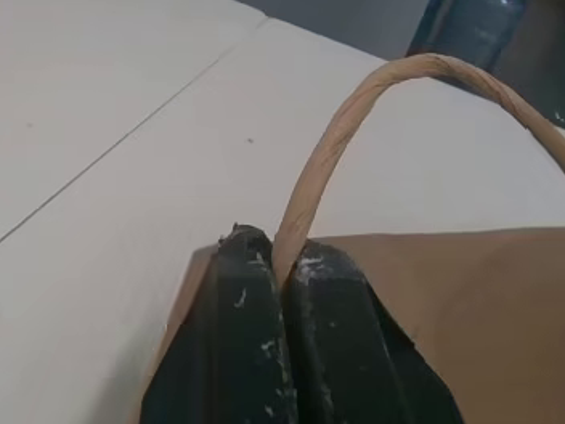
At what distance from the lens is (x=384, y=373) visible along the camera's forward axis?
0.066 meters

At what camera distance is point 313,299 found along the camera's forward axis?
74mm

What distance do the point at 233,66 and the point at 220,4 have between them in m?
0.139

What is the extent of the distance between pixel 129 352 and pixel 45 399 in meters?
0.042

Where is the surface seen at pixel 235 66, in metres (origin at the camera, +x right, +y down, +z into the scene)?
(-0.040, -0.121, 0.525)

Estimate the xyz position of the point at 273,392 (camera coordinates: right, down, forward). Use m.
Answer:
(-0.001, 0.017, 0.061)

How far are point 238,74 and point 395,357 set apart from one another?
0.466 metres

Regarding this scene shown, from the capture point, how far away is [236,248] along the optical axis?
0.277 ft

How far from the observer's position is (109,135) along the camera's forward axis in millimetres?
404

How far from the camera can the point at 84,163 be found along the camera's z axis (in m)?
0.375

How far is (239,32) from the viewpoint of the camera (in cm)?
58.1

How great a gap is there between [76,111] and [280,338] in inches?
15.09

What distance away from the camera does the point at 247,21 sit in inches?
23.95

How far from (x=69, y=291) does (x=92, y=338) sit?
0.030 m

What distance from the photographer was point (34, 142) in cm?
37.9

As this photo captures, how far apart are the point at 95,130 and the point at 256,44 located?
0.218m

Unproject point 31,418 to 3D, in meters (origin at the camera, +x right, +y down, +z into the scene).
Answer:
(-0.101, 0.083, 0.246)

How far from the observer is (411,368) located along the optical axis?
0.070m
